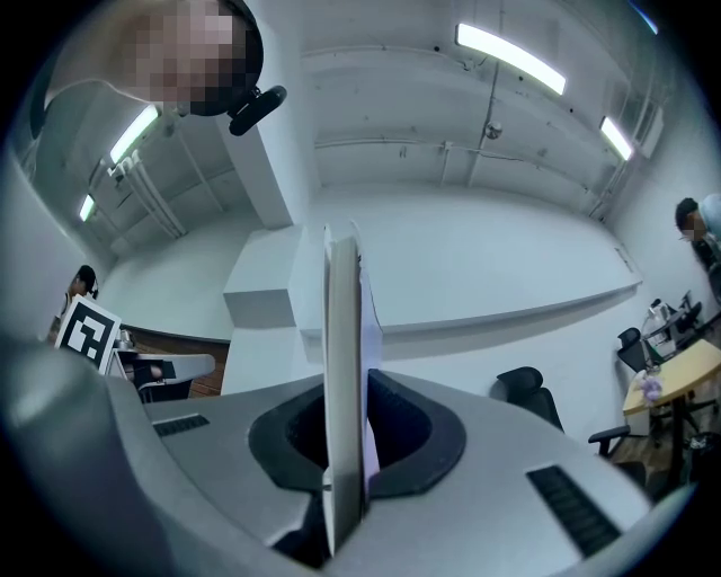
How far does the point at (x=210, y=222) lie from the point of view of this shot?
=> about 1740 mm
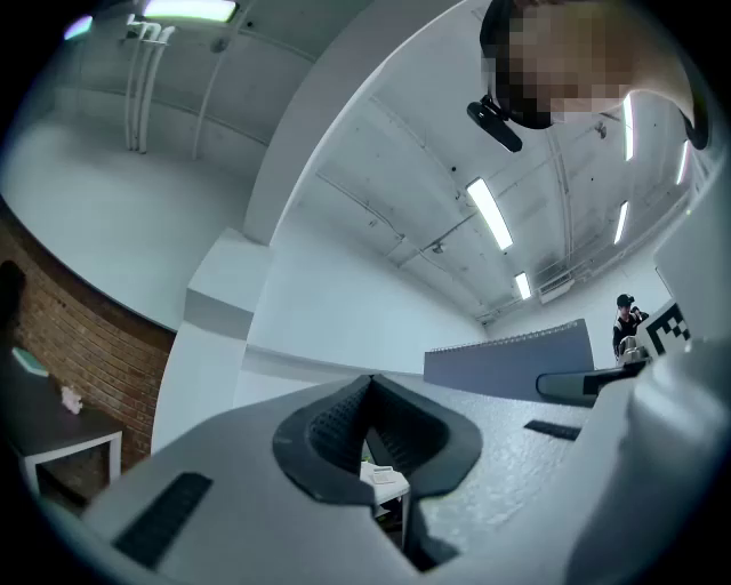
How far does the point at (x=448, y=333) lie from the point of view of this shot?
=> about 2848 mm
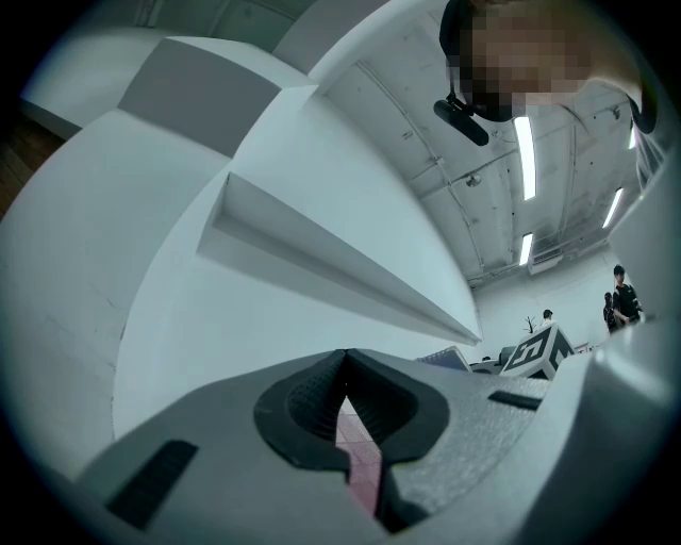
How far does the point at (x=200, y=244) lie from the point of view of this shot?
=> about 339 mm
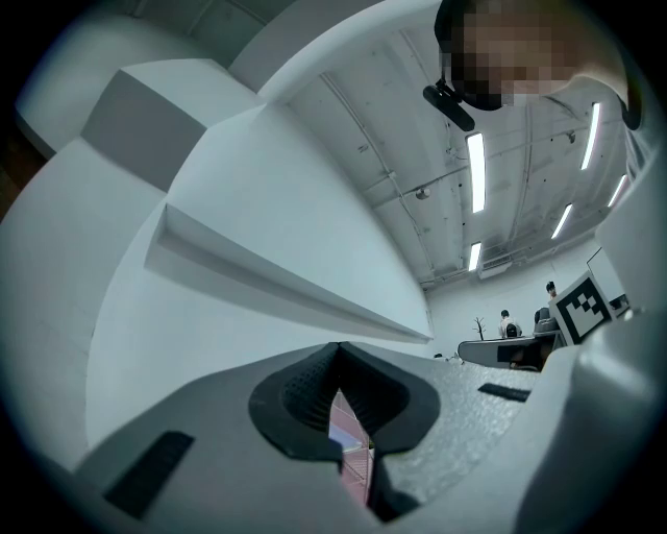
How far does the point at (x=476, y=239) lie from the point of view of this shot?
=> about 3010 mm
